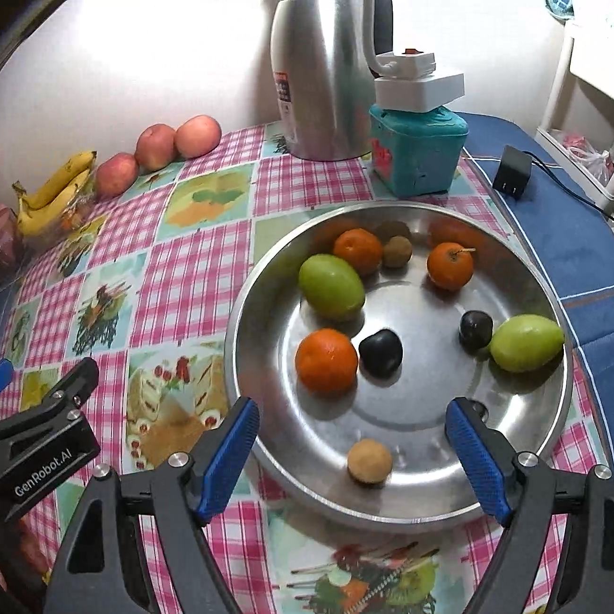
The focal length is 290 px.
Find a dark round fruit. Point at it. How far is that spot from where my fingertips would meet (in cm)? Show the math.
Where the fingertips would meet: pixel (353, 404), depth ≈ 12.9 cm
Dark round fruit: pixel (381, 352), depth ≈ 18.0 cm
Forward = object depth - fingertip depth = 18.0 - 12.9 = 5.1 cm
Right of the fingertips ≈ 1.8 cm
Down from the fingertips ≈ -1.9 cm
Total distance = √(forward² + right² + down²) = √(5.1² + 1.8² + (-1.9)²) = 5.7 cm
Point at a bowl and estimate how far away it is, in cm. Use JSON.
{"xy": [305, 437], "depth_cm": 17.4}
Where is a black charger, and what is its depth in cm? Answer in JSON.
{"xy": [513, 175], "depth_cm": 25.6}
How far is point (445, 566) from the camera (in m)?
0.12
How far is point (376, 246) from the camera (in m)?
0.21
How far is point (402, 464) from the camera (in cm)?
16.6
